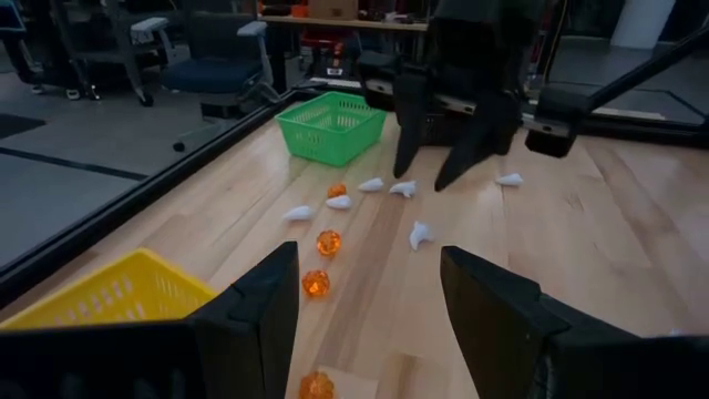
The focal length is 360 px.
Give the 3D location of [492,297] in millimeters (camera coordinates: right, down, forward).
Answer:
(30, 21, 80)

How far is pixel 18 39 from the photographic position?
10.219 ft

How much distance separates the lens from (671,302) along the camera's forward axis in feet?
0.985

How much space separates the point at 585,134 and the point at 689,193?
196 mm

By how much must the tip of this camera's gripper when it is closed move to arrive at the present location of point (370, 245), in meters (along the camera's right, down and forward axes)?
(0.004, 0.023, 0.246)

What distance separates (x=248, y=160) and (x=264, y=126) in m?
0.123

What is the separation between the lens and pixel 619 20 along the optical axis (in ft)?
15.092

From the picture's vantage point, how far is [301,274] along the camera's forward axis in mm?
319

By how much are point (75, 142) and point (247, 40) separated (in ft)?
4.689

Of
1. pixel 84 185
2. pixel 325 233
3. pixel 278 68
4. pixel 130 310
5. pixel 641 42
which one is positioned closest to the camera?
pixel 130 310

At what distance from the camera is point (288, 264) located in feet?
0.286

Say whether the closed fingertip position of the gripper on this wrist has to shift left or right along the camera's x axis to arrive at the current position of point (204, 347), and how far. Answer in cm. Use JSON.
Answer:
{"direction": "left", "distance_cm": 2.8}

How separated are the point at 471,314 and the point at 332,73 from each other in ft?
8.304

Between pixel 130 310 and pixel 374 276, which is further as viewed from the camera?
pixel 374 276

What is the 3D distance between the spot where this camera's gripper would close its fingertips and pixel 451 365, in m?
0.176

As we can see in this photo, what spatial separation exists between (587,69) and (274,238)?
4.884m

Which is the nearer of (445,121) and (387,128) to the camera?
(445,121)

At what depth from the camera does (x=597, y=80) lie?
3.723 m

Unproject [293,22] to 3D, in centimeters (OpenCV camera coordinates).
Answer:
(-44.1, -124.8, 247.4)

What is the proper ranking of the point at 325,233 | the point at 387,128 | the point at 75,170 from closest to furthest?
the point at 325,233 → the point at 387,128 → the point at 75,170

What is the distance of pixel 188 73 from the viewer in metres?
2.021

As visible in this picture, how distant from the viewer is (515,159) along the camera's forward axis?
0.529 metres

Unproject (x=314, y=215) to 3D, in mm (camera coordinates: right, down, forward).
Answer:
(-47, 14, 396)

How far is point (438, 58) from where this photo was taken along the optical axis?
0.287m

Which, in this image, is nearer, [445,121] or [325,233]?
[325,233]

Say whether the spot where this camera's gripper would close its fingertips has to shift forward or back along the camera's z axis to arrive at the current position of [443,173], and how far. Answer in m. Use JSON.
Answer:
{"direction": "forward", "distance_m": 0.153}

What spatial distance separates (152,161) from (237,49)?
0.880 meters
